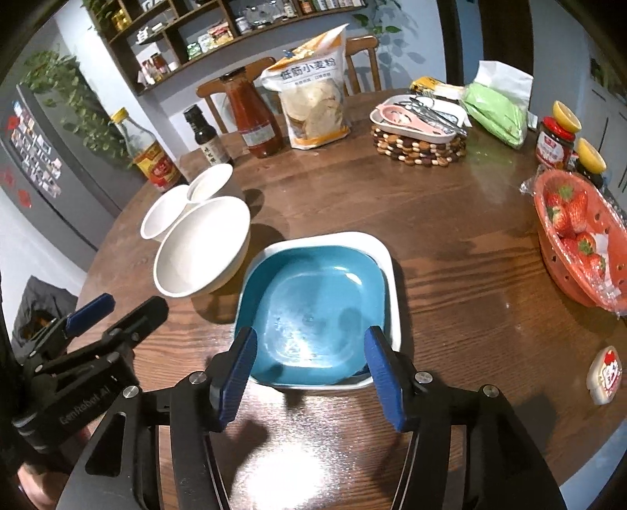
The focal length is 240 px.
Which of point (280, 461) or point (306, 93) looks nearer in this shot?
point (280, 461)

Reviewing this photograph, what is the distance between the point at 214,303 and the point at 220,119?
118.5cm

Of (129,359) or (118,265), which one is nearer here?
(129,359)

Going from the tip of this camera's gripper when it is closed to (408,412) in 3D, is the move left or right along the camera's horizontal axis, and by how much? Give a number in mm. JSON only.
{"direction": "right", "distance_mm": 29}

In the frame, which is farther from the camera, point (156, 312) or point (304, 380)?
point (304, 380)

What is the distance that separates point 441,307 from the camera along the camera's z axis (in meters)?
0.199

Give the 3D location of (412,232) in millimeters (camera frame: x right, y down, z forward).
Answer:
(112, -39, 250)

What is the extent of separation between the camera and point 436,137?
0.269 metres

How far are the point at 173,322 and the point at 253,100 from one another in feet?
1.226

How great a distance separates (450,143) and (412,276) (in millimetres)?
226

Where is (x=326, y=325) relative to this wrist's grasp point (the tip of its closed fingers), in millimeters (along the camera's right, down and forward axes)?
(12, 14, 80)

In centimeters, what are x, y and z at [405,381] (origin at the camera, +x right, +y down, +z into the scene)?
(3.3, 4.0, 7.4)

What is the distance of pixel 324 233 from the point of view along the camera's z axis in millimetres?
283

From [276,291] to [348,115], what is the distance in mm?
427

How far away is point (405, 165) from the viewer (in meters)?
0.316

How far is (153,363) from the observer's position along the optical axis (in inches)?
9.78

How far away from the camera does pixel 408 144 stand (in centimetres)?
29.9

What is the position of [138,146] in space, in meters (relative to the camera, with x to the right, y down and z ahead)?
(-0.325, -0.230, 0.326)

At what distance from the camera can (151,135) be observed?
34.0cm

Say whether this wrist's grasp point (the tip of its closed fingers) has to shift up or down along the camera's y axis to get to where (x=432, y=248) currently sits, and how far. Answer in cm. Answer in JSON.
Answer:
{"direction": "up", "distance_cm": 5.7}

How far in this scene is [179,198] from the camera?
38.0 centimetres

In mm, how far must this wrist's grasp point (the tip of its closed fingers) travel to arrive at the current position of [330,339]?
78

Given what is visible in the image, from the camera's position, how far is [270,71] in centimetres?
28.9

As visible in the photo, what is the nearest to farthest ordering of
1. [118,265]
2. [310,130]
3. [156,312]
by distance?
[156,312] < [310,130] < [118,265]

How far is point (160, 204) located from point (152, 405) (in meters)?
0.419

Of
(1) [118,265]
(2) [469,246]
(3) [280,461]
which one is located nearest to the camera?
(3) [280,461]

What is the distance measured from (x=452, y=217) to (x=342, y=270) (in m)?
0.151
